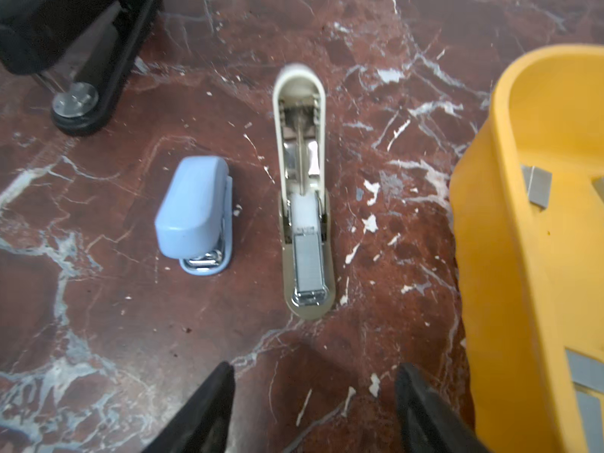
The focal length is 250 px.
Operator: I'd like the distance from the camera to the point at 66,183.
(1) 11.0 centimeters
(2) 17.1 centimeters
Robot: 2
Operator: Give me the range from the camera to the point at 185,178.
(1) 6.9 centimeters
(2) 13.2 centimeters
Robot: 2
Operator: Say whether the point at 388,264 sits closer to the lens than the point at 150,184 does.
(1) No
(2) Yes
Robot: 2
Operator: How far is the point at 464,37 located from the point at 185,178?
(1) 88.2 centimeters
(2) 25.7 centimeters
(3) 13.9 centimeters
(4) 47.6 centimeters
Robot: 2
